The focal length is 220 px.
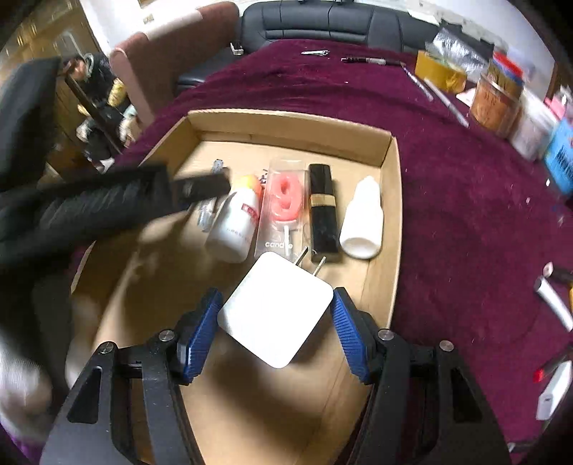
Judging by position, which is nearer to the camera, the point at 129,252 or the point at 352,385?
the point at 352,385

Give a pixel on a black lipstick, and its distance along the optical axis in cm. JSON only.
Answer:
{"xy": [321, 210], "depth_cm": 14.5}

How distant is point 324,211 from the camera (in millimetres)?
145

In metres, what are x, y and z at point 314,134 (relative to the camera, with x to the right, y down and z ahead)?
(0.033, -0.086, 0.174)

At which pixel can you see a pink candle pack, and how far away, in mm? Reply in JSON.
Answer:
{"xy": [282, 207], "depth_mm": 154}

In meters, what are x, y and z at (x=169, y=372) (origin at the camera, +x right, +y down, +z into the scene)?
(-0.032, 0.042, 0.051)

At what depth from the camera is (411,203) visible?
156 millimetres

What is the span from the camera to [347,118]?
21.1 cm

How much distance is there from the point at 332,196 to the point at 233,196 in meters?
0.069

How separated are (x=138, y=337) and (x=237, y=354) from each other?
3.19 inches

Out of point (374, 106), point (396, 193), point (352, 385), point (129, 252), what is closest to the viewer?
point (352, 385)

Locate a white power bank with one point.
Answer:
(553, 393)

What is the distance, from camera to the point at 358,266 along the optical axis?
13.6cm

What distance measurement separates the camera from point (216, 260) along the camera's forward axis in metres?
0.152

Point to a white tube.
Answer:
(552, 297)

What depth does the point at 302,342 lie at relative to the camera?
91 millimetres

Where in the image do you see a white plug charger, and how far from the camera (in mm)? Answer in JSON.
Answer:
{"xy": [275, 314], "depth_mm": 98}

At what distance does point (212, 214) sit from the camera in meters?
0.162

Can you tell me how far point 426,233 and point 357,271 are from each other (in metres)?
0.069

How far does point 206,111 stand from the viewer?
0.596 ft

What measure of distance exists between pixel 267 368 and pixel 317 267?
0.232 feet

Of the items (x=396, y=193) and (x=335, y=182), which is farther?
(x=335, y=182)

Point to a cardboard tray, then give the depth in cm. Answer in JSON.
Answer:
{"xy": [287, 121], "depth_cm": 17.1}
